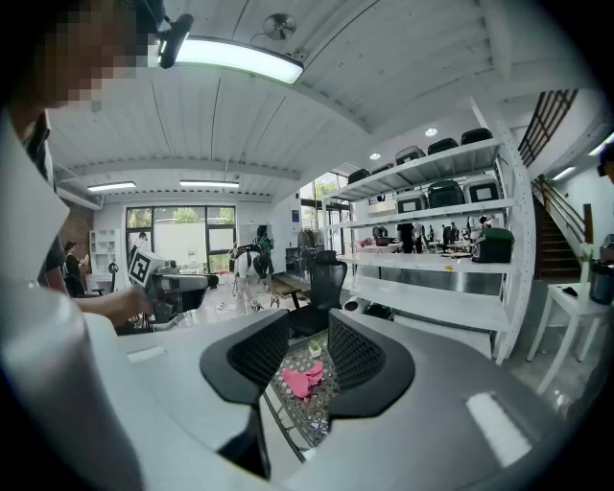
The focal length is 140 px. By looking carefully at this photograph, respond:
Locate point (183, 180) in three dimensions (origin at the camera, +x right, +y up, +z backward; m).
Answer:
(-2.262, 1.063, -2.050)

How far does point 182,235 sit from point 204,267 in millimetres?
1105

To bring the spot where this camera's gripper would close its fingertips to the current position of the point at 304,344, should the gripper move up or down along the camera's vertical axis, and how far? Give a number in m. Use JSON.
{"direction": "down", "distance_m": 0.566}

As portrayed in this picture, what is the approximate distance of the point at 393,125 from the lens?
1445 mm

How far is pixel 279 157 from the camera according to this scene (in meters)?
2.54

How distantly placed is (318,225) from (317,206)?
81.4cm

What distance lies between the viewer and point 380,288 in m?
1.58

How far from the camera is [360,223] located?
1425 mm

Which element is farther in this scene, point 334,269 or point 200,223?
point 200,223

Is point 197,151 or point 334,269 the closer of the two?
point 334,269

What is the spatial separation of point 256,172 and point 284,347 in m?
3.19

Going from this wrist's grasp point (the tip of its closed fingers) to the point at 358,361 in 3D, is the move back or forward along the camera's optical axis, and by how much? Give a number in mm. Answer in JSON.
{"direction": "back", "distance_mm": 40}

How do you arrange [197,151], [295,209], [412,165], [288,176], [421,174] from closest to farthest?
[412,165] < [421,174] < [197,151] < [288,176] < [295,209]

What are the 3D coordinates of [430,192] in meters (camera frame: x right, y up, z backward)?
(1.043, 0.403, -0.996)

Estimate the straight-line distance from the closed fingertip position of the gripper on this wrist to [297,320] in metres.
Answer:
1.48

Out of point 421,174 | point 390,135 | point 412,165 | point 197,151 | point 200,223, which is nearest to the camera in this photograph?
point 412,165

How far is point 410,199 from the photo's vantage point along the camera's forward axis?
3.879 feet

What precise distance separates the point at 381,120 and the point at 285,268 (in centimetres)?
443.2

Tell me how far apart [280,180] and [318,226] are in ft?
9.39

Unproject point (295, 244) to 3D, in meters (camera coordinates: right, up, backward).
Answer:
(-0.476, -0.169, -5.123)

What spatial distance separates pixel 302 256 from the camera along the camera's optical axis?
4245 mm

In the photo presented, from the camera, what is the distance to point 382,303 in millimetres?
1276

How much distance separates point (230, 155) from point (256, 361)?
2.96m

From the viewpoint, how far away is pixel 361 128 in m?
1.56

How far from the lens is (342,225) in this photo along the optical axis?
64.32 inches

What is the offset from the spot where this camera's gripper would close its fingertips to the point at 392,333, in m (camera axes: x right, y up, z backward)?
(0.053, 0.002, 0.042)

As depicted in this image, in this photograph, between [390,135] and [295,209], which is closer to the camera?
[390,135]
